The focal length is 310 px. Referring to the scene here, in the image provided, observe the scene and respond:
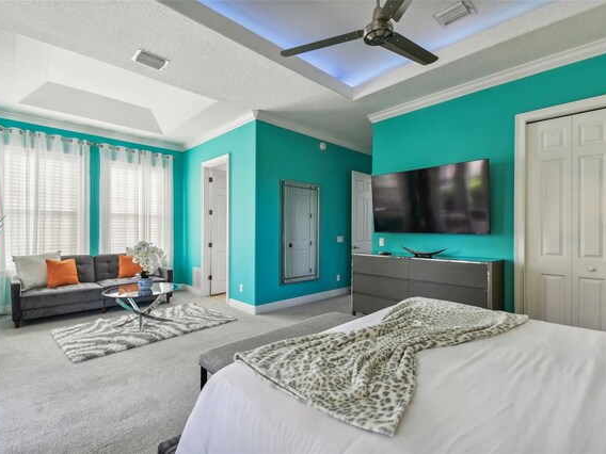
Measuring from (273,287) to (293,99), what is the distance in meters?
2.60

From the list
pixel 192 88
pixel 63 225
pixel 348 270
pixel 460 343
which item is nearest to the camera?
pixel 460 343

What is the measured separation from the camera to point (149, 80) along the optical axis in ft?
13.0

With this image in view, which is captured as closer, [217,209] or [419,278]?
[419,278]

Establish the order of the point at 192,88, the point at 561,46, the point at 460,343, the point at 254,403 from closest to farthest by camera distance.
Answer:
the point at 254,403, the point at 460,343, the point at 561,46, the point at 192,88

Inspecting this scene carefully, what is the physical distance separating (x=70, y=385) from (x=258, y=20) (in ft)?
10.9

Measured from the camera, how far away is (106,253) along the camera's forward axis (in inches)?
194

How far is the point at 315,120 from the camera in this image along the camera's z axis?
4.63m

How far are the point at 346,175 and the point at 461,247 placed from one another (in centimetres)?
263

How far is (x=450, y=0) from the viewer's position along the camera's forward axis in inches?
96.9

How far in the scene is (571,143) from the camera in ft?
9.38

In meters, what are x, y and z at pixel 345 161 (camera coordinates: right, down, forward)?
(0.76, -1.19, 5.61)

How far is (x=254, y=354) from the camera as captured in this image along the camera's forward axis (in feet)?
4.13

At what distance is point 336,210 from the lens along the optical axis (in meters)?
5.46

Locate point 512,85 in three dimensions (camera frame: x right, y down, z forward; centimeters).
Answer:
(211, -143, 316)

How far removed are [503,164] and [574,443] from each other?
119 inches

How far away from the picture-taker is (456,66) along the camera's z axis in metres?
3.05

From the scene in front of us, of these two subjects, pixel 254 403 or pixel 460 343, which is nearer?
pixel 254 403

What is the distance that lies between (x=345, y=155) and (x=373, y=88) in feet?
6.80

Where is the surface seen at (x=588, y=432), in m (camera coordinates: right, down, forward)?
(0.76, 0.55, 0.84)

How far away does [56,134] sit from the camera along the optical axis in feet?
14.8

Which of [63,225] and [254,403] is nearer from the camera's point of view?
[254,403]

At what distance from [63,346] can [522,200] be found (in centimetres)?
472
